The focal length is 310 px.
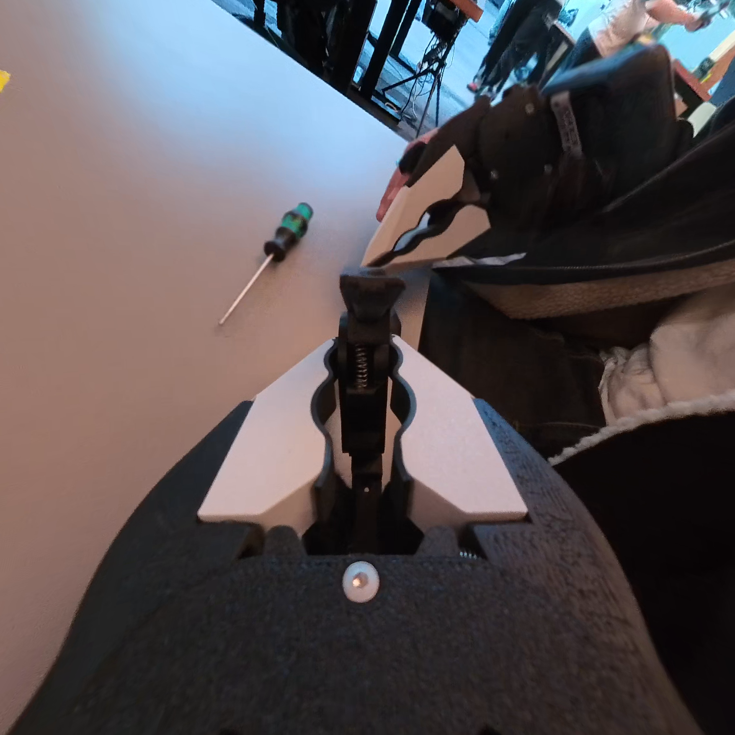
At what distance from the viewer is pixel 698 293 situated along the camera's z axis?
28.3cm

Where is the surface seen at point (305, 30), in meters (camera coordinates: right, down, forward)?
(-0.326, -1.782, 1.628)

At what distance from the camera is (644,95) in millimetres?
139

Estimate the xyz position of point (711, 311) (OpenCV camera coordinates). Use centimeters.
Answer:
(30.0, -4.9, 26.9)

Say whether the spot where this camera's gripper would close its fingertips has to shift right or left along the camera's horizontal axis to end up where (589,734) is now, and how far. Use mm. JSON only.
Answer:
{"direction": "right", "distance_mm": 26}

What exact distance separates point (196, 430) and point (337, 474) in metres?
0.085

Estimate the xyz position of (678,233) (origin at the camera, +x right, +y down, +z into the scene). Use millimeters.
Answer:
(243, -105, 241)

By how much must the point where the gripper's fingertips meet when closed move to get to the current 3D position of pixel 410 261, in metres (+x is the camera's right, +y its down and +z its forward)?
(0.032, -0.066, 0.081)

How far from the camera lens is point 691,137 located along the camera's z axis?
0.724 ft

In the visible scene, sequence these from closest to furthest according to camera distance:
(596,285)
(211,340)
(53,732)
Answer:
1. (53,732)
2. (211,340)
3. (596,285)

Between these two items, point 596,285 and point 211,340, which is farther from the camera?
point 596,285

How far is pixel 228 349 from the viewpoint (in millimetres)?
199

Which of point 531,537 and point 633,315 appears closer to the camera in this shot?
point 531,537

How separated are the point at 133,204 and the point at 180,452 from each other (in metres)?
0.179

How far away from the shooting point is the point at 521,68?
3.963m

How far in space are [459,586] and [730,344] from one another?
34.0 cm

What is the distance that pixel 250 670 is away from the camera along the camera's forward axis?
0.135ft

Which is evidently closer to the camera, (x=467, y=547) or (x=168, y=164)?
(x=467, y=547)

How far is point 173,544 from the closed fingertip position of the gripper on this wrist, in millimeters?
112

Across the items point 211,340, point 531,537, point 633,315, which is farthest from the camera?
point 633,315

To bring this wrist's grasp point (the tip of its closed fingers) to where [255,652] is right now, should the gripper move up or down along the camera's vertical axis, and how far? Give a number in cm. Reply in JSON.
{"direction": "down", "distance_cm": 5.4}

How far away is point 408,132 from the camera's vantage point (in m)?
2.207

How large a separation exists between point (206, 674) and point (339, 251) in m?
0.288

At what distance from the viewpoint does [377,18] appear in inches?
101.65

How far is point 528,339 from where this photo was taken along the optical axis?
1.158ft

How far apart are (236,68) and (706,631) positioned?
62.0cm

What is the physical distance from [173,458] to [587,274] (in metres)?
0.344
